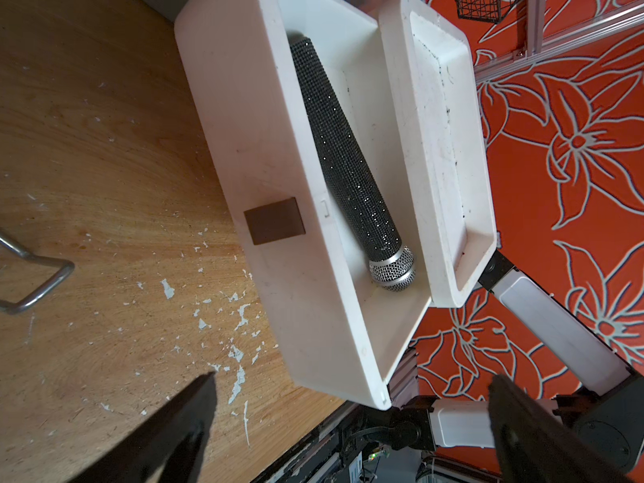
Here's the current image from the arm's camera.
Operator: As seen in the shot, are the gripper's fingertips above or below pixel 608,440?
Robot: The gripper's fingertips appear above pixel 608,440 in the shot.
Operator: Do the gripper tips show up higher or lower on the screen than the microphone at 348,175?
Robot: The gripper tips are lower in the shot.
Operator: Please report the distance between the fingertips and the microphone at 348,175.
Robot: The gap is 166 mm.
